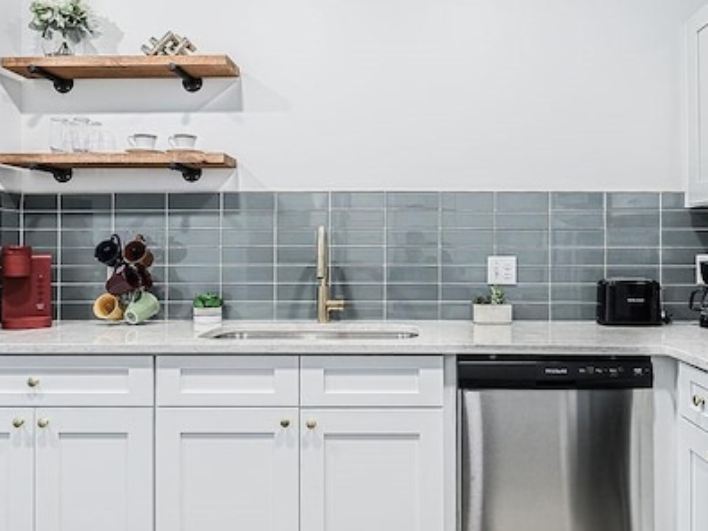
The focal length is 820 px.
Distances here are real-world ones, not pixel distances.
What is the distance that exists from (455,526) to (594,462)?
461mm

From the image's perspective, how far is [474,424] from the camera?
2.45 m

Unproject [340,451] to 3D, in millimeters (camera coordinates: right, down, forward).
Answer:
(-38, 558, 2488)

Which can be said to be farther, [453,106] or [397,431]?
[453,106]

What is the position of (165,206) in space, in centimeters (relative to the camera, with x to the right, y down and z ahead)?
(-72, -23, 320)

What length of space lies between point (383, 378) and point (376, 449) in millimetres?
215

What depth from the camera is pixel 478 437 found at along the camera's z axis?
2446mm

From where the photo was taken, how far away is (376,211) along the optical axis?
3.12 m

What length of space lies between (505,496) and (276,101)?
1.67m

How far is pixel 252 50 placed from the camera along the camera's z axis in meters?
3.15

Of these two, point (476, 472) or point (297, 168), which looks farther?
point (297, 168)

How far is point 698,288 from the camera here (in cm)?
302

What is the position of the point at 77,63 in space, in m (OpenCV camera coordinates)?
(-1.00, -0.73, 3.01)

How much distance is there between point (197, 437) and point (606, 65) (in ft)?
6.52

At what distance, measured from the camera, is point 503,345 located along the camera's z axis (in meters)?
2.42

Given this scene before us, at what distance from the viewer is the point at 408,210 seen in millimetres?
3108

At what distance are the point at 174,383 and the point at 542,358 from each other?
1.11m

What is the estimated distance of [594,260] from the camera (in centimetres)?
306

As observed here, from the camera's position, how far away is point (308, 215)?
3142mm

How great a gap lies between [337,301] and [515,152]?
2.90 feet
